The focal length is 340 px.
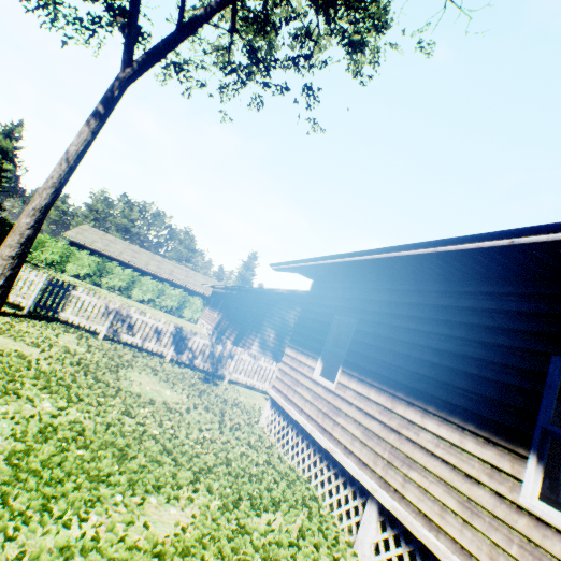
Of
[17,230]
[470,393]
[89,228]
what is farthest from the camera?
[89,228]

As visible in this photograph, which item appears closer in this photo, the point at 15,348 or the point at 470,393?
the point at 470,393

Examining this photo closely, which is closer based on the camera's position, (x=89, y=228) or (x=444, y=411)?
(x=444, y=411)

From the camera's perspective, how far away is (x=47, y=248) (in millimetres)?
33636

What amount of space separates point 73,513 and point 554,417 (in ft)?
48.8

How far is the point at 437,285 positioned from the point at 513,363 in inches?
74.5

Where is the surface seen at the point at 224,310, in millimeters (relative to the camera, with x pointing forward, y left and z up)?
(28552, 4577, -2374)

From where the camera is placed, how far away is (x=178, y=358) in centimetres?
1354

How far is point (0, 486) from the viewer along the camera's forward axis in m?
3.74

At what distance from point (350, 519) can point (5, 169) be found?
42918 millimetres

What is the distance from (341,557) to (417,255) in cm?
439

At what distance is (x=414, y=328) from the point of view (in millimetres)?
5996

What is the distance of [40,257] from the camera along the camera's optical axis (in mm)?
33828

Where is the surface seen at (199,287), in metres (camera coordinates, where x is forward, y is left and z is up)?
(41.83, 9.70, -0.77)

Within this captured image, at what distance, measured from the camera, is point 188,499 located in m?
4.90

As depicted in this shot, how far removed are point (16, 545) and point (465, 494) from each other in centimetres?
464

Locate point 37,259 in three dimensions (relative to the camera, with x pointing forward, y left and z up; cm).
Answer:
(3353, 2331, 208)

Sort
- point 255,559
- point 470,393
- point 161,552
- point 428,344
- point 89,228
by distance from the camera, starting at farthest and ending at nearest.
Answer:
1. point 89,228
2. point 428,344
3. point 470,393
4. point 255,559
5. point 161,552

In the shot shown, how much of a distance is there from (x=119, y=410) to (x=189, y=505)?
289 centimetres

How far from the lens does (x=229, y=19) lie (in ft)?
55.1

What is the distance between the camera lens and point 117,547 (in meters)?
3.60

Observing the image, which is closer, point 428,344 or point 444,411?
point 444,411

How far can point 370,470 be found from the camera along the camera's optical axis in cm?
566
